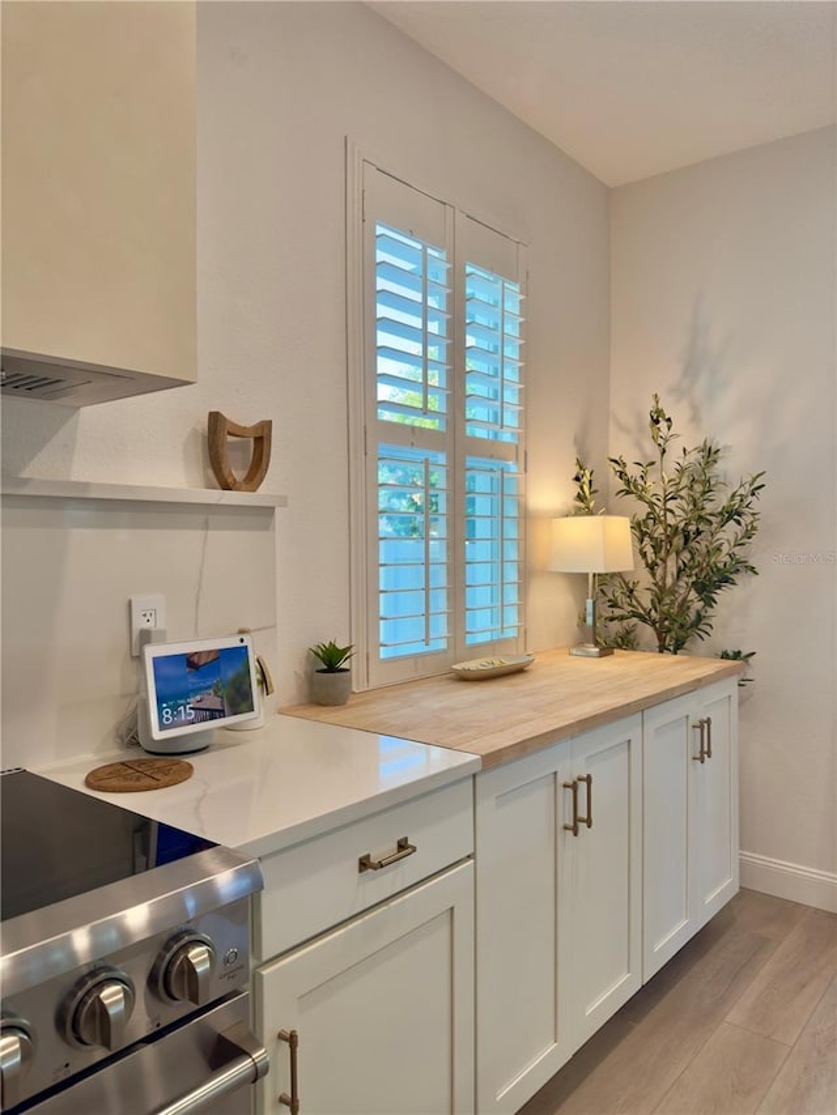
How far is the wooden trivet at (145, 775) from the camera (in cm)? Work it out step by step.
Opposite edges: (84, 782), (194, 768)
True span: about 18.8 cm
Apparent span = sqrt((194 - 84)^2 + (782 - 768)^2) = 111 px
Focal length: about 790 px
Distance = focal length * true span / apparent span = 790 * 18.8 / 111 = 133.8 cm
